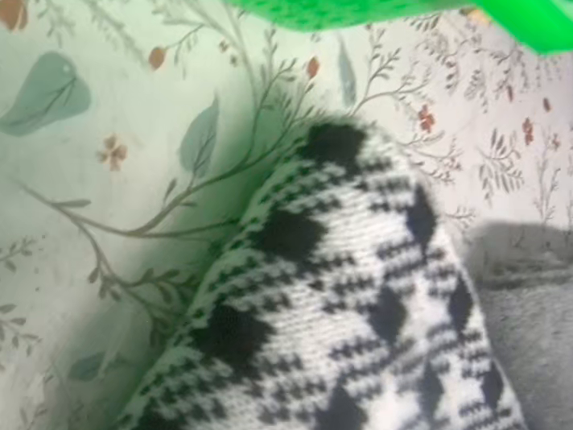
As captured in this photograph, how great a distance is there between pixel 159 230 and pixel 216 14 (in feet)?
0.27

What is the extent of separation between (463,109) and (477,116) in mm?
16

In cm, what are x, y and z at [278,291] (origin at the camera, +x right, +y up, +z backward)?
(-0.4, -2.1, -16.1)

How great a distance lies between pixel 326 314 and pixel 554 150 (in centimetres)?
32.8

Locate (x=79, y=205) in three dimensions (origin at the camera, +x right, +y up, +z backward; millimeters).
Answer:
(-63, 3, -157)

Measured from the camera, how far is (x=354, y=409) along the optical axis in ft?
0.56

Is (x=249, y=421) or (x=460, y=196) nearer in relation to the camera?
(x=249, y=421)

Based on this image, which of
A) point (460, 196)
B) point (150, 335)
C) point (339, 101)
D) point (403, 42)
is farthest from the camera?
point (460, 196)

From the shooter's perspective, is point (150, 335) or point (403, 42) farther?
point (403, 42)

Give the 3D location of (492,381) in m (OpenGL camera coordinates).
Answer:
(0.080, -0.065, -0.248)

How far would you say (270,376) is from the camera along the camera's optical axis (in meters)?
0.15

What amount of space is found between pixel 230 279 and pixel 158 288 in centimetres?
3.0

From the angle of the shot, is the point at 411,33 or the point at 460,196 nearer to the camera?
the point at 411,33

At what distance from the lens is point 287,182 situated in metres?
0.18

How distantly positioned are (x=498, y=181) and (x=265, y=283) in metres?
0.25

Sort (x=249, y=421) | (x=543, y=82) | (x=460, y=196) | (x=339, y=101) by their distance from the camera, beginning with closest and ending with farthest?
(x=249, y=421) < (x=339, y=101) < (x=460, y=196) < (x=543, y=82)

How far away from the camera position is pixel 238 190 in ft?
0.68

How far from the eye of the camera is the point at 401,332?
0.631ft

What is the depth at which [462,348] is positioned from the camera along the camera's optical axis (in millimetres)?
227

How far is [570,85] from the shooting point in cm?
47.0

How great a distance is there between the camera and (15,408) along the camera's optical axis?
0.446 feet

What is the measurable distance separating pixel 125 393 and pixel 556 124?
381 millimetres

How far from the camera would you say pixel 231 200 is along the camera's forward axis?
20.5 cm
